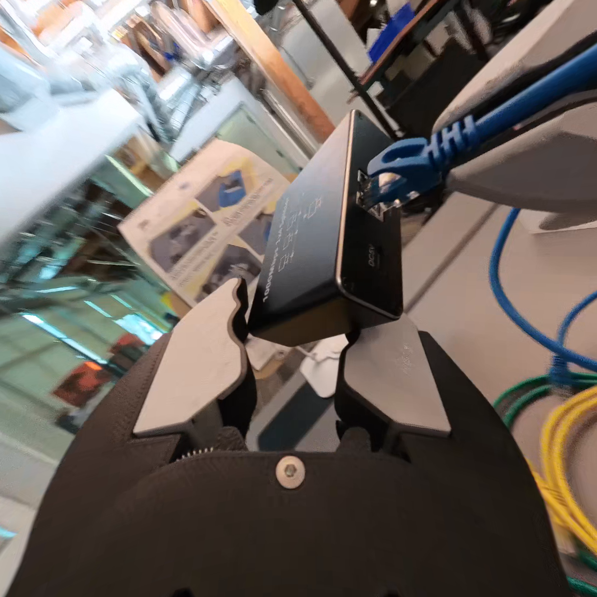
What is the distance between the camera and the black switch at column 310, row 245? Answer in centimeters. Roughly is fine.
8 cm
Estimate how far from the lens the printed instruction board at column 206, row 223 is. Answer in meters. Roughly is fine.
0.45 m
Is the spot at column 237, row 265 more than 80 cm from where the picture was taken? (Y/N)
N
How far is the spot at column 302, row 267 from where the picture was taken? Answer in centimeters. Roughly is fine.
8 cm
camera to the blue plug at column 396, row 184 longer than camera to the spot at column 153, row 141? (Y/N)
N
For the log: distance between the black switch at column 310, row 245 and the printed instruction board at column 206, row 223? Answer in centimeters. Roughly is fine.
42 cm
